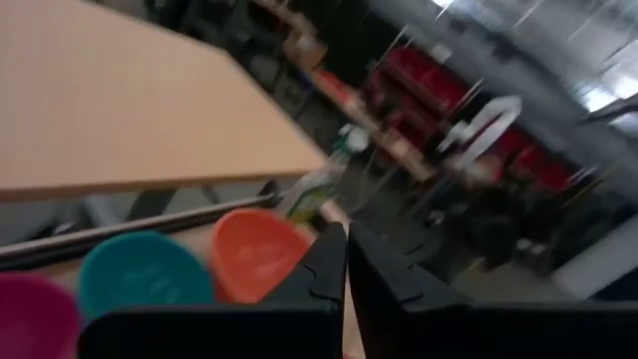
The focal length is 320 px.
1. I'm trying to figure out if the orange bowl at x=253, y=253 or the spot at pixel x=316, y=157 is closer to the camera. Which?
orange bowl at x=253, y=253
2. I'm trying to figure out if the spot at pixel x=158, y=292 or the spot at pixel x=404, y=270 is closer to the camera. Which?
spot at pixel x=404, y=270
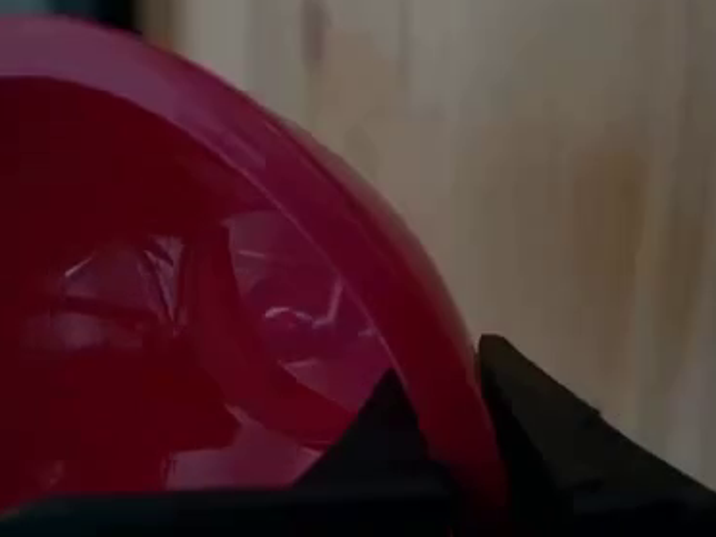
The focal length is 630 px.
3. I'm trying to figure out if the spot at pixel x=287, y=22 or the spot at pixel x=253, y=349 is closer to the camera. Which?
spot at pixel x=253, y=349
